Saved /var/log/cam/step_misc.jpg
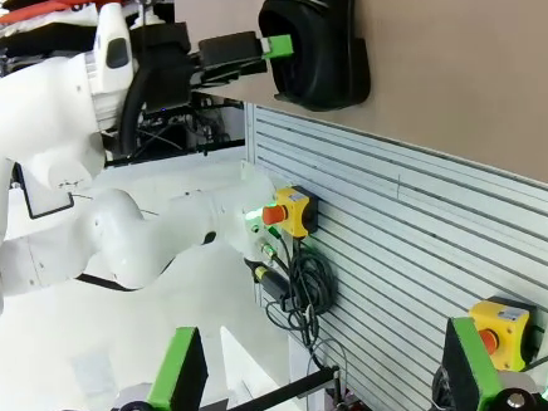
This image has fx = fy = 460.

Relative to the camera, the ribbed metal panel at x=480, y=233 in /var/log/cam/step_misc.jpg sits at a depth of 0.56 meters.
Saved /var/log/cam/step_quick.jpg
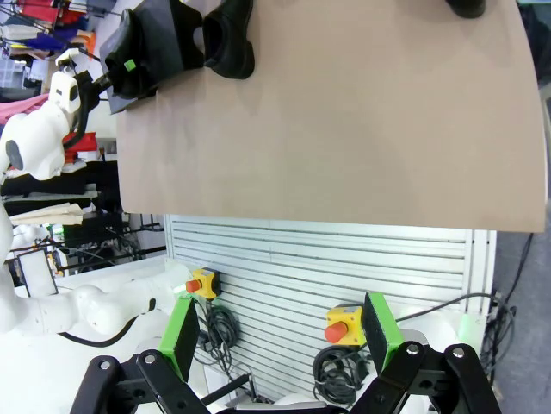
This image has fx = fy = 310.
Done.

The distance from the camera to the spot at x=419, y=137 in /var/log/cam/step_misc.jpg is 0.45 meters.
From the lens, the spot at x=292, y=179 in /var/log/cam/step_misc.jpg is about 0.97 meters away.
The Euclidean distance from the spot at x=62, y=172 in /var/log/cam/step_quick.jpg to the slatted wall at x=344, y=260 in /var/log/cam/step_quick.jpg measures 1.85 meters.
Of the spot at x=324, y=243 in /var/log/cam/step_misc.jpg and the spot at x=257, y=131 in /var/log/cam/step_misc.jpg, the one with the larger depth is the spot at x=257, y=131 in /var/log/cam/step_misc.jpg.
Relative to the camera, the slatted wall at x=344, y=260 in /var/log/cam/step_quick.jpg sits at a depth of 0.67 meters.
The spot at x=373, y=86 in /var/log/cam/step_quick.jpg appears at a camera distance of 0.44 meters.
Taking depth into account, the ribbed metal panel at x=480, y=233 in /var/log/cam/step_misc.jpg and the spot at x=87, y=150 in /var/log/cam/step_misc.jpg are 0.49 meters apart.
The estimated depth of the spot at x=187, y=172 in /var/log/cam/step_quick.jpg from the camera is 0.77 meters.
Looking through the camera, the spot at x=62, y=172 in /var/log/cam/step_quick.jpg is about 1.67 meters away.
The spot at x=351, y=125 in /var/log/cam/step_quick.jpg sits 0.48 meters from the camera.
